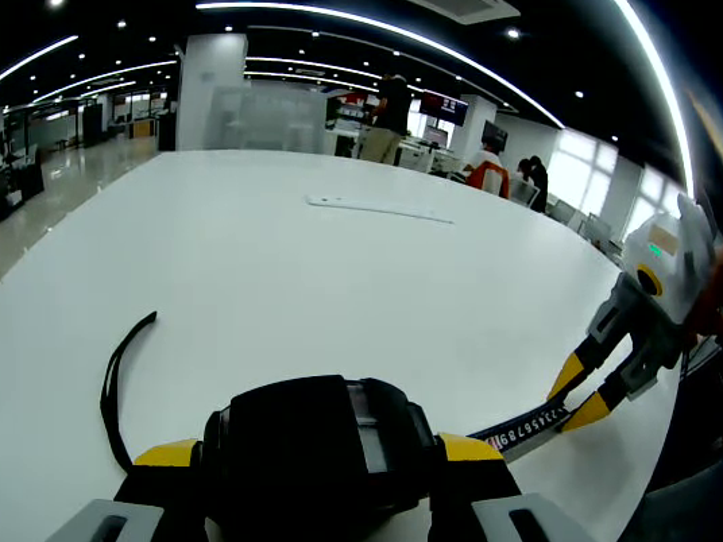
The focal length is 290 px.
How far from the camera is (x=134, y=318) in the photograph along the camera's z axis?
17.3 centimetres

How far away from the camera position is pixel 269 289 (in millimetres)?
246

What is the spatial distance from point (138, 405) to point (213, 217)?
291 mm

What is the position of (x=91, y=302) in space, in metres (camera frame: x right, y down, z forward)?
(-0.240, 0.020, 0.169)

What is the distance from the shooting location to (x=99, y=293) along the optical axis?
0.182m

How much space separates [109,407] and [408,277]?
0.302 metres

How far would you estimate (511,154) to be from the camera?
19.398ft

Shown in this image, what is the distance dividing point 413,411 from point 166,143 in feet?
19.879

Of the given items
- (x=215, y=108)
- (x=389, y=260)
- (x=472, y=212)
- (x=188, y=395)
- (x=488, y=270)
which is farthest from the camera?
(x=215, y=108)

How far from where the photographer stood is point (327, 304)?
0.246 metres

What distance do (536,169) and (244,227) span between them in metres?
4.624

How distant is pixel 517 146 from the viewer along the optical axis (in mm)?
5779

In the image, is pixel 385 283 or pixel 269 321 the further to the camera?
pixel 385 283

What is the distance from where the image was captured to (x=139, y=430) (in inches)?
4.17

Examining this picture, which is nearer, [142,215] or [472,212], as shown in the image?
[142,215]

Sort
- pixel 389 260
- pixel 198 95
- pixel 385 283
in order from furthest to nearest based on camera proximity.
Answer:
pixel 198 95, pixel 389 260, pixel 385 283

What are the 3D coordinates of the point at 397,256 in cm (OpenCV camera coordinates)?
(4.5, -1.8, 35.9)

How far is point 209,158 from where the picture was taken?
0.706m

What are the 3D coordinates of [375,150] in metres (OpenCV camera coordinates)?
(0.183, -1.371, 3.046)

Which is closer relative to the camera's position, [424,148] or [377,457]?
[377,457]

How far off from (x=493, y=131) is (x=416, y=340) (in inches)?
186.02

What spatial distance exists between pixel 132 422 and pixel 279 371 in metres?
0.103

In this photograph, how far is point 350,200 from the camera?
0.531 meters
